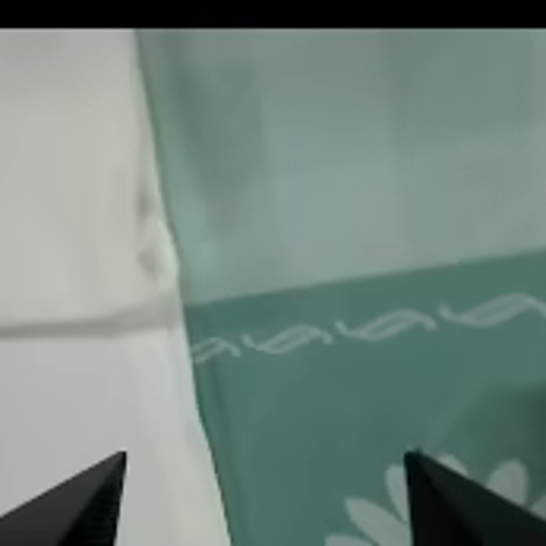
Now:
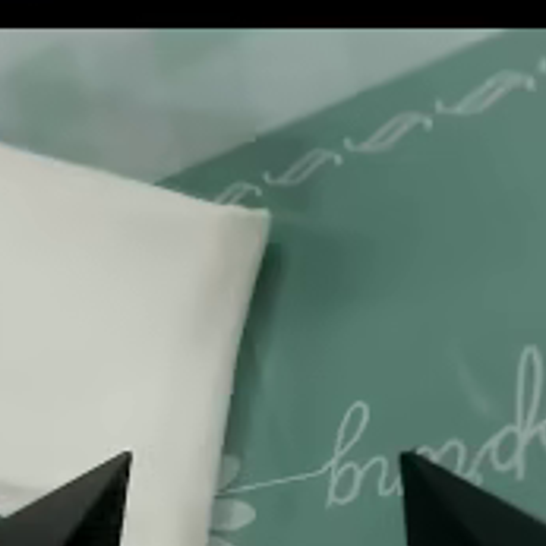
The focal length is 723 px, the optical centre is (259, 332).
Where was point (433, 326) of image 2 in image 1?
hidden
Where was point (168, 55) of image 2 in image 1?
out of view
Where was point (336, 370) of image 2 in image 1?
hidden
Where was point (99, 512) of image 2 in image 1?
on the gripper
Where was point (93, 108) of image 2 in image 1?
out of view
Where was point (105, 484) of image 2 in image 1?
on the gripper
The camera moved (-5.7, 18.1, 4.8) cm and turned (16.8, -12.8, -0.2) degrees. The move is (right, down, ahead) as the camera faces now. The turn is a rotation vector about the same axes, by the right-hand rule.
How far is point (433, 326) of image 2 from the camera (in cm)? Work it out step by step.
In image 1: hidden, so can't triangulate
Depth by eye ≈ 25.8 cm
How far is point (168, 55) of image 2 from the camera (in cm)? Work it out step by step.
In image 1: out of view, so can't triangulate
Depth by eye ≈ 29.8 cm
